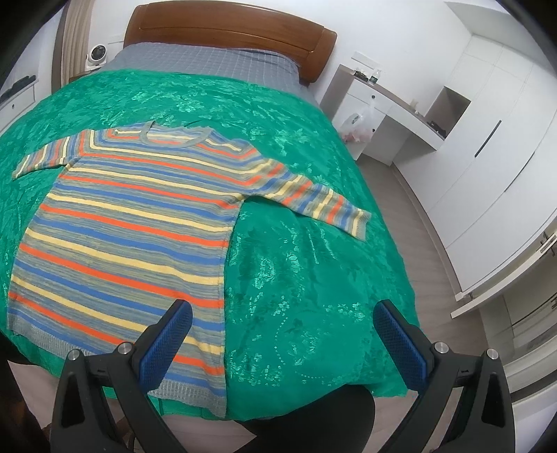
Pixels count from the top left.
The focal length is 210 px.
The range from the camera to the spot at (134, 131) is 37 centimetres.
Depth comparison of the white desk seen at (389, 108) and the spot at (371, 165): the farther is the spot at (371, 165).
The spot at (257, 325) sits 24 centimetres from the camera.
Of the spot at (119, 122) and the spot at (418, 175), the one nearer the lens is the spot at (119, 122).
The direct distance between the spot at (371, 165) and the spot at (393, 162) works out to 47 centimetres.
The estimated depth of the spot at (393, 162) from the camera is 225 centimetres.
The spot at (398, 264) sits 40 centimetres from the camera.
